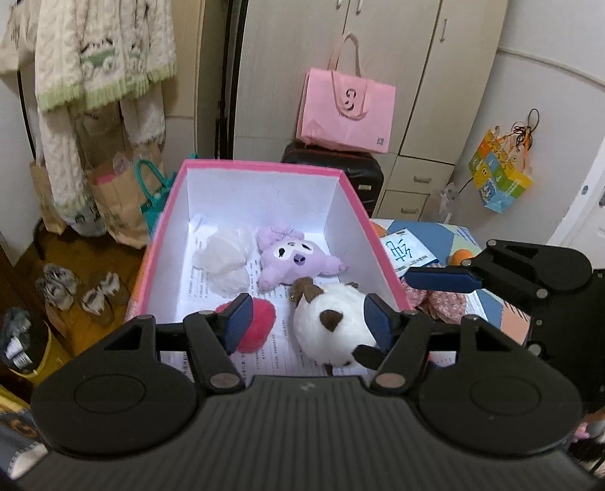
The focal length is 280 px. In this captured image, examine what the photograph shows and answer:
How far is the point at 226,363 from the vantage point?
0.066 metres

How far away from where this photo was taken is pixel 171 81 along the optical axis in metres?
0.910

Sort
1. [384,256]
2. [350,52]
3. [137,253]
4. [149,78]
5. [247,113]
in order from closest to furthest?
[384,256] < [149,78] < [350,52] < [247,113] < [137,253]

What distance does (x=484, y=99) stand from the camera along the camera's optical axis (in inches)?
39.02

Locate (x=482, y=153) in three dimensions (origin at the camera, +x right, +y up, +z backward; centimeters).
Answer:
(69.6, 31.5, -91.9)

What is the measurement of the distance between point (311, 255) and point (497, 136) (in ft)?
3.143

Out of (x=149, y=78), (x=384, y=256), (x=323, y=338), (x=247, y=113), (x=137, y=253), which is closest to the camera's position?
(x=323, y=338)

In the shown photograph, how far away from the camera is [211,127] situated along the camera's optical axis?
1169mm

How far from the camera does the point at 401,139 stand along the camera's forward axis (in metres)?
1.093

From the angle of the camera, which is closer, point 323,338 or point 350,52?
point 323,338

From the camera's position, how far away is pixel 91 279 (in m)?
0.915

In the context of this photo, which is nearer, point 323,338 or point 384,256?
point 323,338

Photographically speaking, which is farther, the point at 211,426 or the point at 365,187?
the point at 365,187

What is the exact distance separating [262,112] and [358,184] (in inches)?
17.04

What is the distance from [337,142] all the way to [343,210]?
0.626 metres

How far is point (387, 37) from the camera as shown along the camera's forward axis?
0.801 meters

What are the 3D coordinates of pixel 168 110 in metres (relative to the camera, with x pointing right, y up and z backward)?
(-0.567, 0.509, -0.990)

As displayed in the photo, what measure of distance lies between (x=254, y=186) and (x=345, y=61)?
0.774 metres

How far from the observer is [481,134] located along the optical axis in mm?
1031

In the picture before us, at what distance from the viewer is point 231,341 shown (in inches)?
4.12

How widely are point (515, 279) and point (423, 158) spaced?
118.0 centimetres

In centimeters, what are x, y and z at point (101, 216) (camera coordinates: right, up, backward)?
(-77.1, 6.4, -86.1)

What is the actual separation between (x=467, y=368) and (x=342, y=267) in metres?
0.279
